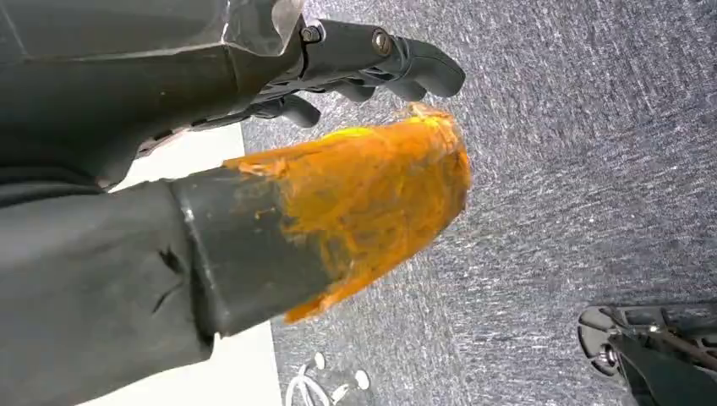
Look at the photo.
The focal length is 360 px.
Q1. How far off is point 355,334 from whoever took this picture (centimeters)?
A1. About 83.2 cm

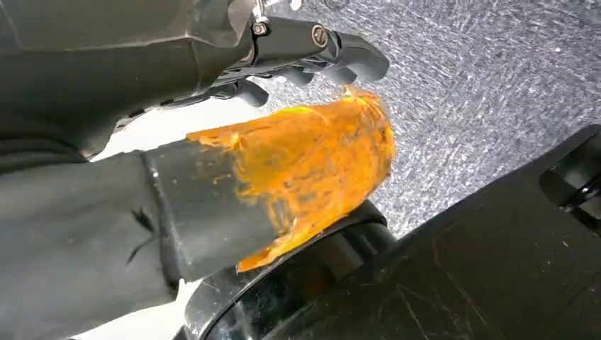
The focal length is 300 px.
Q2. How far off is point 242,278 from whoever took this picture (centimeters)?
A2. About 11.3 cm

